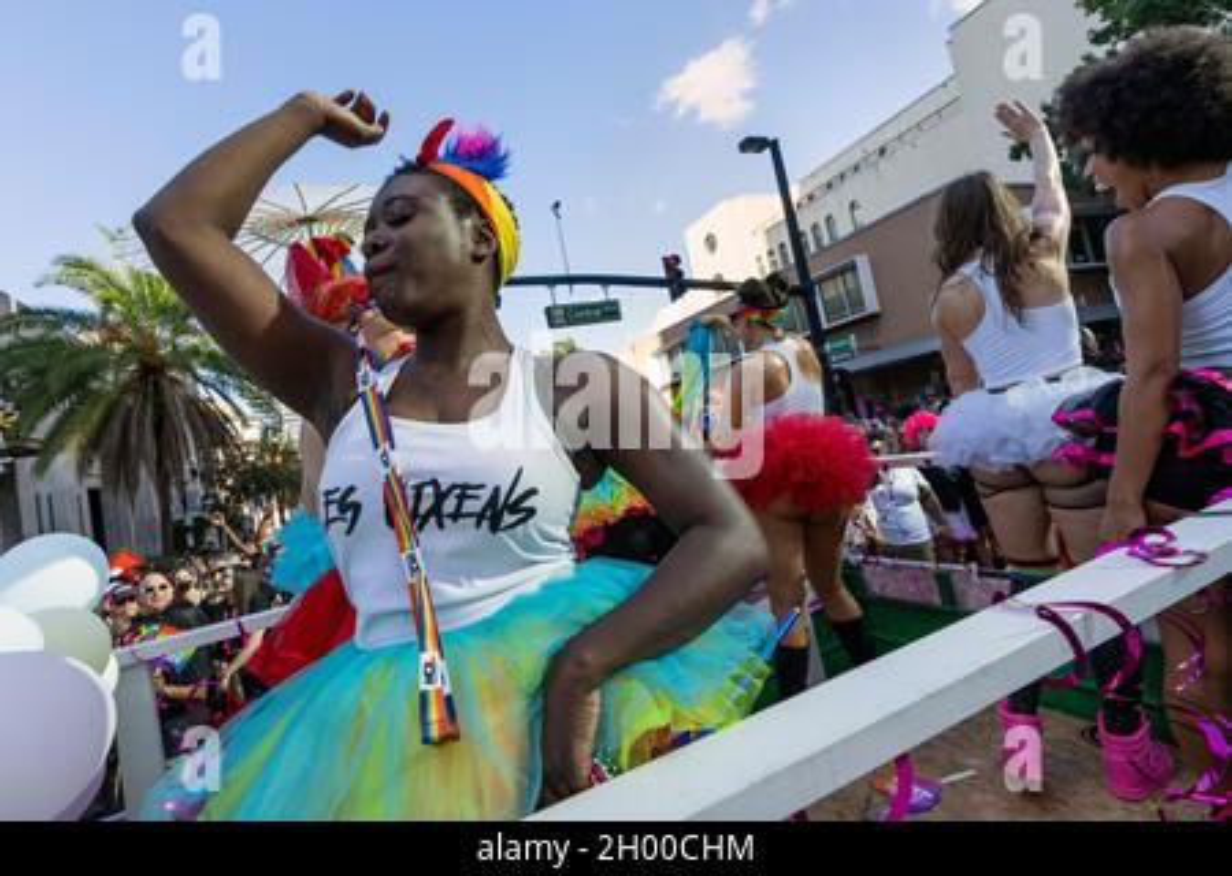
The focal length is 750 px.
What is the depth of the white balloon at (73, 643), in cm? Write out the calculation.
Endpoints: (32, 614), (113, 650)
True size ≈ 24.9 cm
Apparent size = √((113 − 32)² + (650 − 614)²) = 89 px
Distance from the camera = focal length × true size ÷ apparent size = 750 × 24.9 ÷ 89 = 209.8 cm
